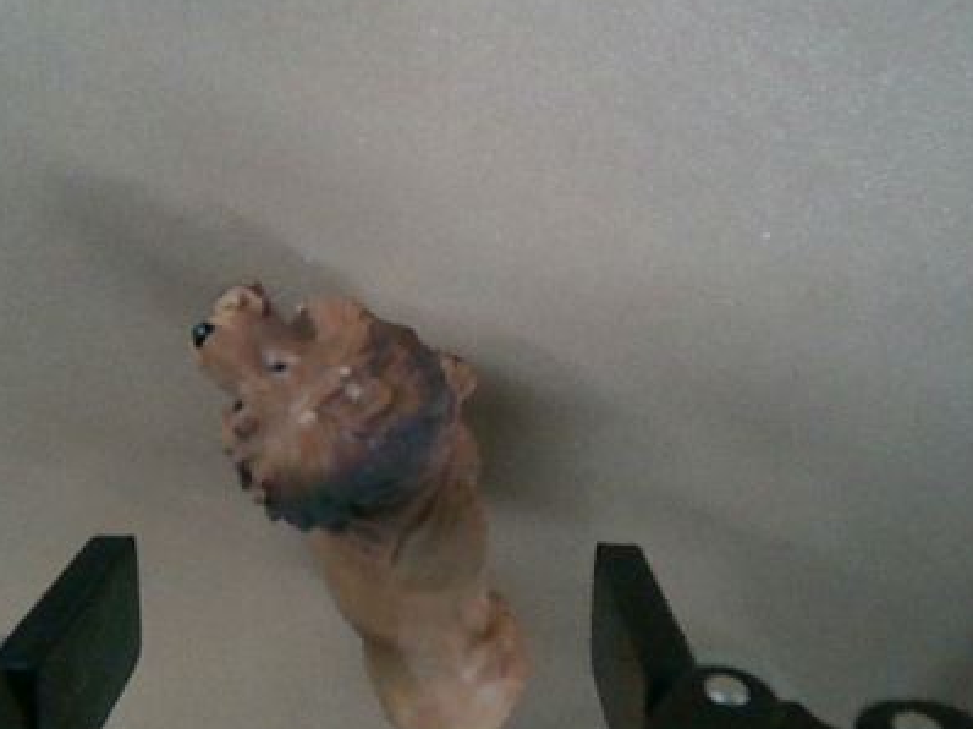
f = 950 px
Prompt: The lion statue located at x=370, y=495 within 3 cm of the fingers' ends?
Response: nope

